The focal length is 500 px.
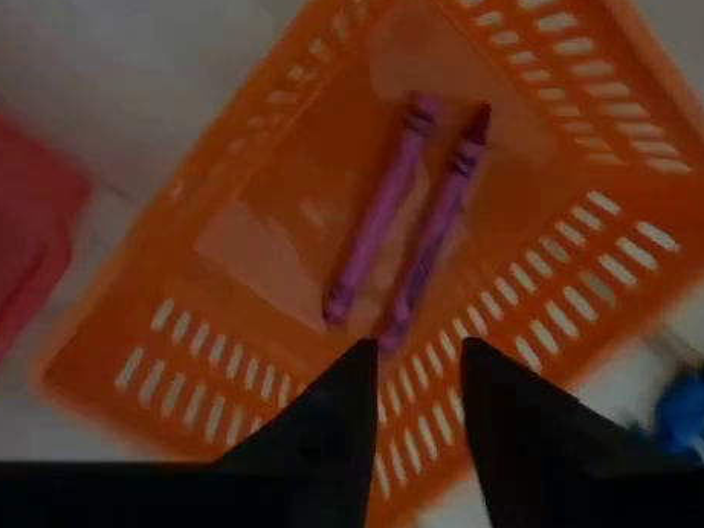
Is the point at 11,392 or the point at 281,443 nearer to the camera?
the point at 281,443

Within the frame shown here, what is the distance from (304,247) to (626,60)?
10.6 cm

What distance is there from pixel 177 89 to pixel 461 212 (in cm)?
9.6

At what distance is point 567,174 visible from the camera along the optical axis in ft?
0.534

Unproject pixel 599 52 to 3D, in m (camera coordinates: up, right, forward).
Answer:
(0.047, 0.054, 0.107)

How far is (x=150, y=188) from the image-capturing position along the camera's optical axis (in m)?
0.162

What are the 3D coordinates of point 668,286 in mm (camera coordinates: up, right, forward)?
(-6, 79, 120)

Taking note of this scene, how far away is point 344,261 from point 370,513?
8.0 centimetres

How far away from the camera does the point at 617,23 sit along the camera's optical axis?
9.5cm

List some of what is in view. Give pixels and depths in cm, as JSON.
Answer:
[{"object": "orange basket", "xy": [614, 222], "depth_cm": 14.5}]

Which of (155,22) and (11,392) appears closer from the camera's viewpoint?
(155,22)

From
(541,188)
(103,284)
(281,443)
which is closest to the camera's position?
(281,443)

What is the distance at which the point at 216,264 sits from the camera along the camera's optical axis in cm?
16.9

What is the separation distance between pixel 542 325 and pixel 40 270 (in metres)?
0.160

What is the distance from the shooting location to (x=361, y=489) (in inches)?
2.85

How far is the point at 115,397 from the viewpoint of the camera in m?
0.131

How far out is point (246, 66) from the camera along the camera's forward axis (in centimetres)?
14.9

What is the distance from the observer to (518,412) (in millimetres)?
73
